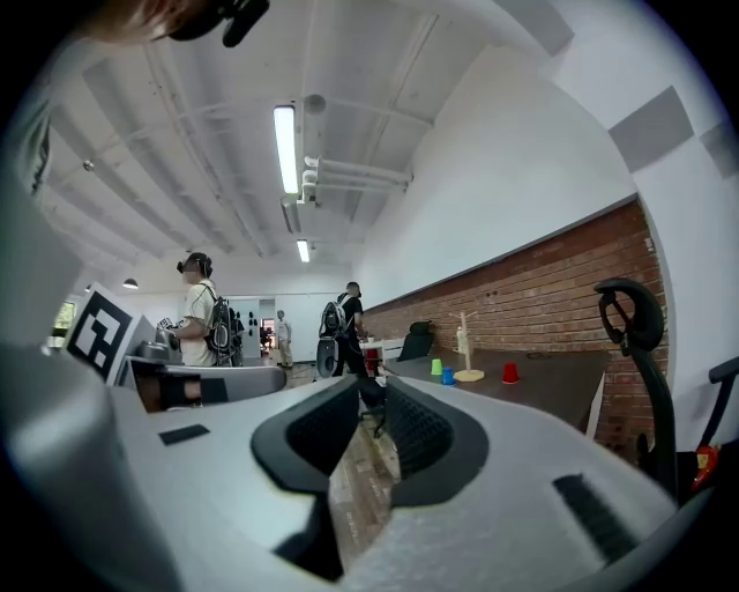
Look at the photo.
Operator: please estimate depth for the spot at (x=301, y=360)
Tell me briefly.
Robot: Roughly 4.85 metres from the viewpoint.
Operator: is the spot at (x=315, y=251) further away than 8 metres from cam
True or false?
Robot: False
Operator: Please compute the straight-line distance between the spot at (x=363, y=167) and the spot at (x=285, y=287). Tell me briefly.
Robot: The distance is about 4.53 metres.
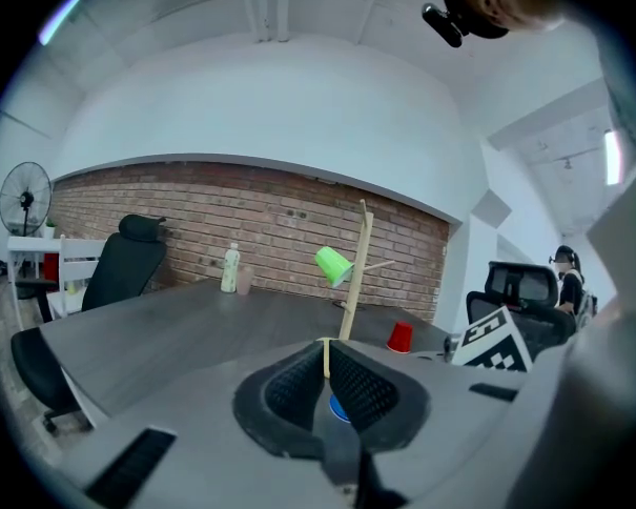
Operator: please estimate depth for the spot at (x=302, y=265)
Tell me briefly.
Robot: Roughly 0.88 metres from the viewpoint.
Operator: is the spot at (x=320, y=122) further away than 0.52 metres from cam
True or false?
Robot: True
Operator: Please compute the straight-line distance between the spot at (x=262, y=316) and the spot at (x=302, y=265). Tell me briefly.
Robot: The distance is about 0.42 metres.
